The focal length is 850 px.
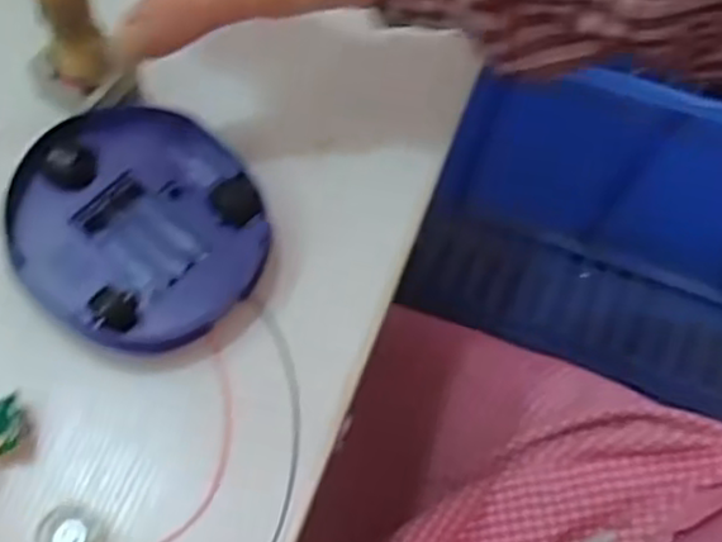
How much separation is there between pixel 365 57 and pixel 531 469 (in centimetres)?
25.4

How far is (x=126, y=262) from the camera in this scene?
0.361 metres

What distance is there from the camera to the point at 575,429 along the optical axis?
51.8cm

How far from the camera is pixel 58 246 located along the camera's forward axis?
35.4cm

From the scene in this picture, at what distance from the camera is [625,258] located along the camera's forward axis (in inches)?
31.96

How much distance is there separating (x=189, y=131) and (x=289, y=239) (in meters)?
0.066

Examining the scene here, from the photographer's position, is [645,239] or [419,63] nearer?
[419,63]

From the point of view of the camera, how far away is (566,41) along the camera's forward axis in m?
0.366

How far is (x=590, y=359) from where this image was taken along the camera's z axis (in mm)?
780

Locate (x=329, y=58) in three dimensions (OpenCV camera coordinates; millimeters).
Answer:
(-16, -103, 422)

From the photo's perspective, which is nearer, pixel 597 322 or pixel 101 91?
pixel 101 91

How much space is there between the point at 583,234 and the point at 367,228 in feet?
1.512

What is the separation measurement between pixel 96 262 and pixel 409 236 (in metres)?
0.141

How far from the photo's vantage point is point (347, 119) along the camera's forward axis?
1.387 feet

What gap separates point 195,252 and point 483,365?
26.9cm

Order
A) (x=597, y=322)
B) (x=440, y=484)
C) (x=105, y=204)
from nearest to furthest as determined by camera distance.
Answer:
(x=105, y=204)
(x=440, y=484)
(x=597, y=322)

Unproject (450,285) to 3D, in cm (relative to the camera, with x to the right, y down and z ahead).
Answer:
(8.1, 1.4, 80.9)

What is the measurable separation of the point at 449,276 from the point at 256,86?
1.388ft

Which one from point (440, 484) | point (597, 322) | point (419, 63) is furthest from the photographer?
point (597, 322)

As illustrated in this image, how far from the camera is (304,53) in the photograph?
422 millimetres

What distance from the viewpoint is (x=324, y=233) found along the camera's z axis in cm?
38.6

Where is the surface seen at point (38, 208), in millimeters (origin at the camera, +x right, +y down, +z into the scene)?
(-140, -27, 358)
